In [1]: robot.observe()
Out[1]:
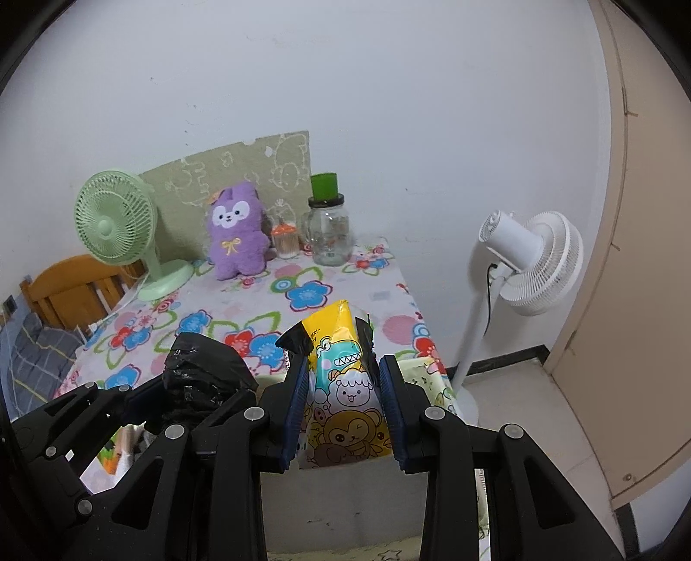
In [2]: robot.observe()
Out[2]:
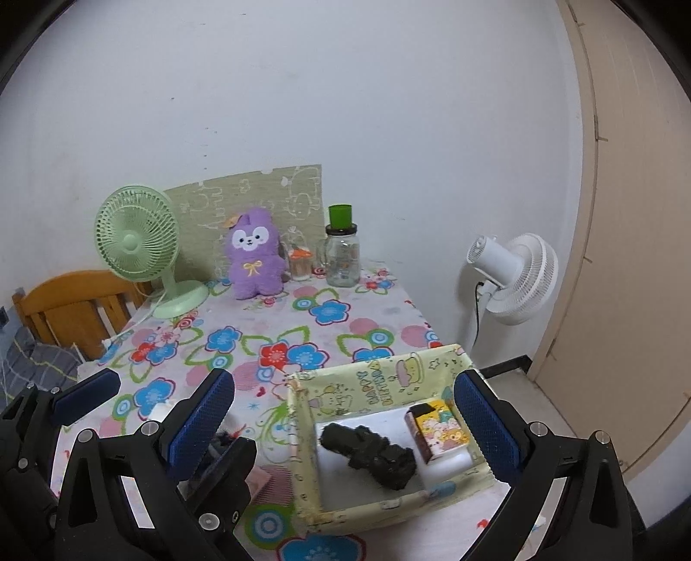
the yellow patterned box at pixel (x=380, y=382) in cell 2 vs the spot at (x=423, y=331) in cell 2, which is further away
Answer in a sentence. The spot at (x=423, y=331) in cell 2 is more distant.
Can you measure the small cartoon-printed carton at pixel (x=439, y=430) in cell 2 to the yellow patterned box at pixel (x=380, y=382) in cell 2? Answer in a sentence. I'd say 87 mm.
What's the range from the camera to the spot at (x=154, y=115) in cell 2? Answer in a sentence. It's about 450 mm away.
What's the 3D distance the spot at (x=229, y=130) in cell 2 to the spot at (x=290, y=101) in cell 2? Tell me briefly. Around 170 mm, point to point.
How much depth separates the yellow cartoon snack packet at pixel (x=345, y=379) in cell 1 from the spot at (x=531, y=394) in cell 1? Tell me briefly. 859 mm more distance.
